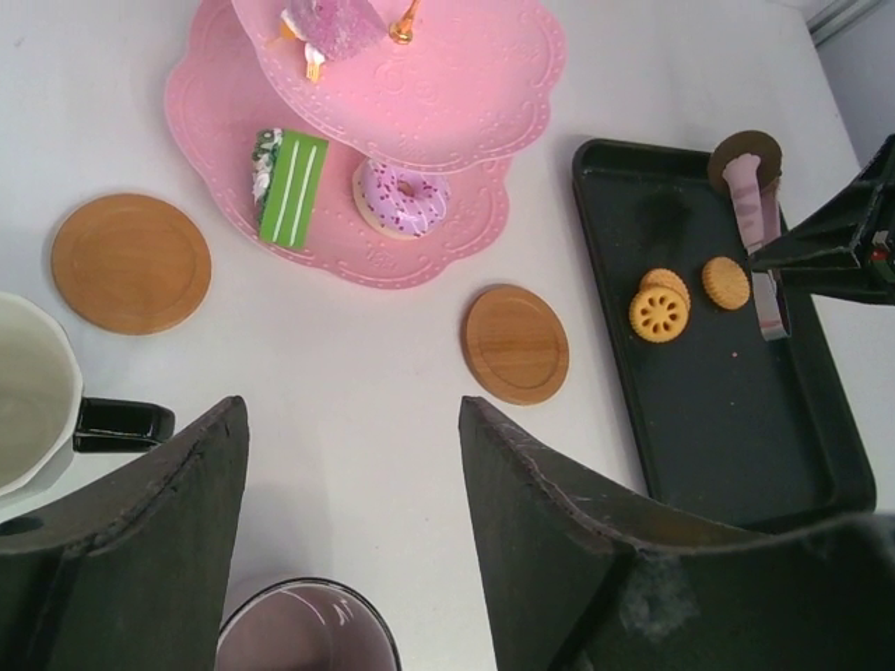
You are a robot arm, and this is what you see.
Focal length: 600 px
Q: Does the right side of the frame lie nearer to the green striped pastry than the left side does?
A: No
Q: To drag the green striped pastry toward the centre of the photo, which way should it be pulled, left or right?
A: Right
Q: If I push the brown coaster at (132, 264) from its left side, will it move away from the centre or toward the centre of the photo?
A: Toward the centre
